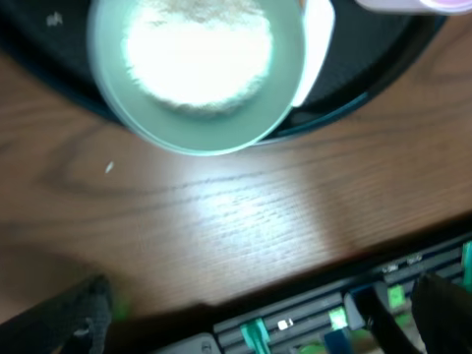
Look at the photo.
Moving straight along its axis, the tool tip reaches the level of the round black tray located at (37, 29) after 15 cm.
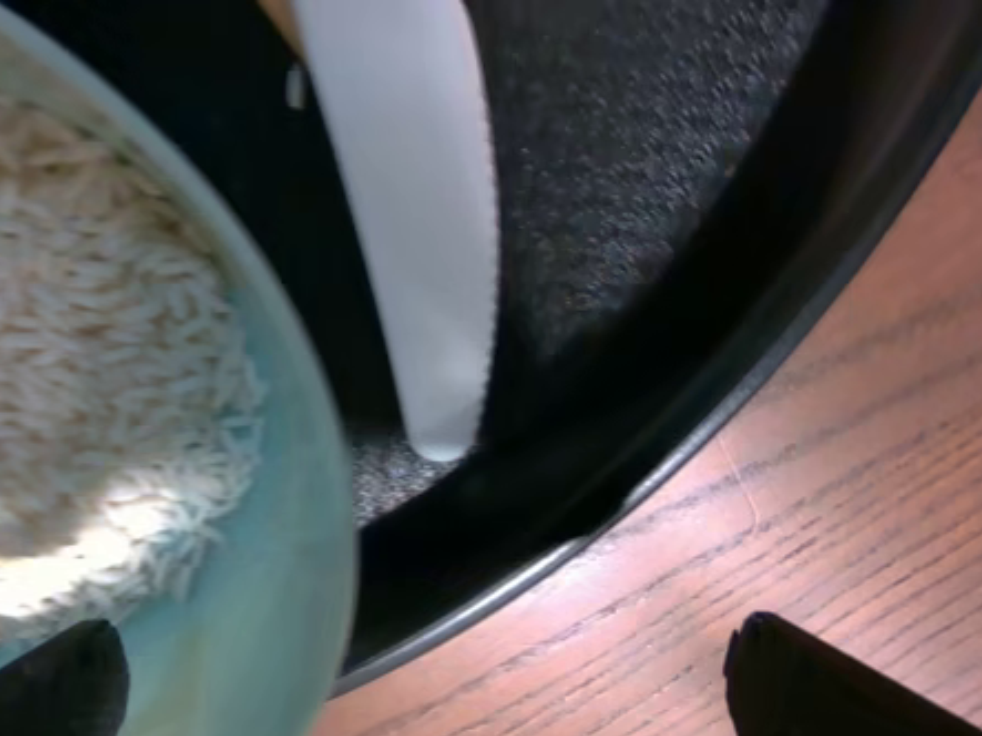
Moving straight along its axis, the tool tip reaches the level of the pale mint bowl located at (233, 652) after 1 cm.
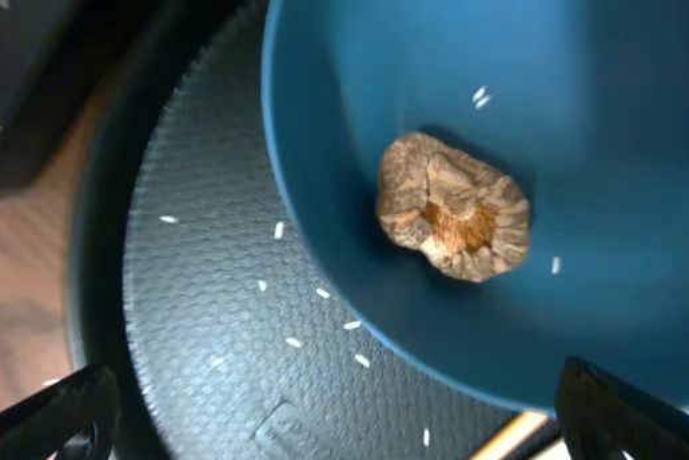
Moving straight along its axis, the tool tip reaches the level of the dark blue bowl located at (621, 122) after 10 cm.
